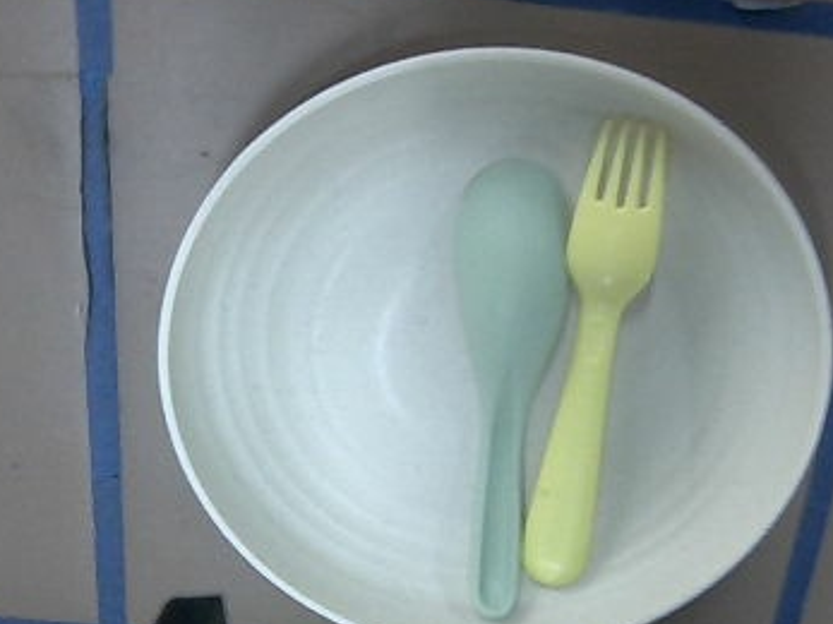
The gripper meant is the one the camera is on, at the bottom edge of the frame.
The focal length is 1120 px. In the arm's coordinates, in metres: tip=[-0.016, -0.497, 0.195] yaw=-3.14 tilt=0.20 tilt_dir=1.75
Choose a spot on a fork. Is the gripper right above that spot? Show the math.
Fork: pixel (615, 229)
Where the gripper would land: (511, 232)
Offset right in the picture ≈ 0.029 m
Offset up in the picture ≈ 0.003 m
Picture right, in the arm's axes = (cos(yaw), sin(yaw)) = (cos(-3.14), sin(-3.14)) = (-1.000, -0.002)
Picture up, in the arm's axes = (-sin(yaw), cos(yaw)) = (0.002, -1.000)
Move = offset right · picture right + offset up · picture up = 0.029 · (-1.000, -0.002) + 0.003 · (0.002, -1.000) = (-0.029, -0.003) m
New position = tip + move = (-0.016, -0.497) + (-0.029, -0.003) = (-0.045, -0.500) m
Length of the move = √((-0.029)² + (-0.003)²) = 0.029 m
Lined up (within 0.02 m)? 0.029 ≥ 0.02, so no
